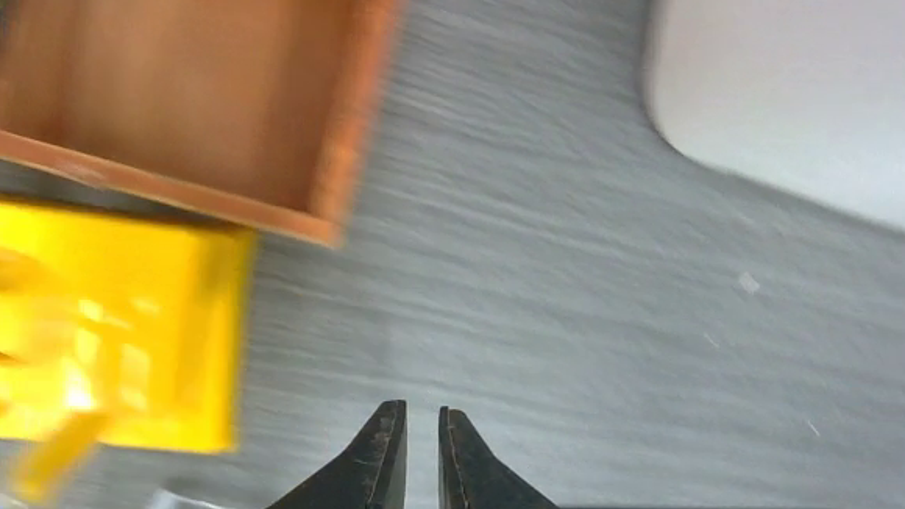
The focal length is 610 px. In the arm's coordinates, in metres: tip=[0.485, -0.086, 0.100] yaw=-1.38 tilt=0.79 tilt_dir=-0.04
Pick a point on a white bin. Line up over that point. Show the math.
White bin: at (802, 77)
Spot straight below the gripper: (373, 368)
Gap right in the image ~ 0.170 m
Gap up in the image ~ 0.114 m
Image right, in the arm's axes = (cos(yaw), sin(yaw)) = (cos(-1.38), sin(-1.38)) = (0.190, -0.982)
Image up, in the arm's axes = (-sin(yaw), cos(yaw)) = (0.982, 0.190)
Move = gap right * image right + gap up * image up = 0.170 * (0.190, -0.982) + 0.114 * (0.982, 0.190) = (0.144, -0.145) m
Target = tip + move = (0.485, -0.086) + (0.144, -0.145) = (0.629, -0.231) m
Length of the move = sqrt(0.144**2 + (-0.145)**2) = 0.204 m
Lined up to begin with (within 0.02 m)? 0.204 >= 0.02, so no
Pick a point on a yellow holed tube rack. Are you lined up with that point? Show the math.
Yellow holed tube rack: at (77, 334)
Spot straight below the gripper: (373, 368)
Gap right in the image ~ -0.094 m
Gap up in the image ~ 0.015 m
Image right, in the arm's axes = (cos(yaw), sin(yaw)) = (cos(-1.38), sin(-1.38)) = (0.190, -0.982)
Image up, in the arm's axes = (-sin(yaw), cos(yaw)) = (0.982, 0.190)
Move = gap right * image right + gap up * image up = -0.094 * (0.190, -0.982) + 0.015 * (0.982, 0.190) = (-0.003, 0.095) m
Target = tip + move = (0.485, -0.086) + (-0.003, 0.095) = (0.482, 0.009) m
Length of the move = sqrt((-0.003)**2 + 0.095**2) = 0.095 m
Lined up (within 0.02 m)? 0.095 >= 0.02, so no
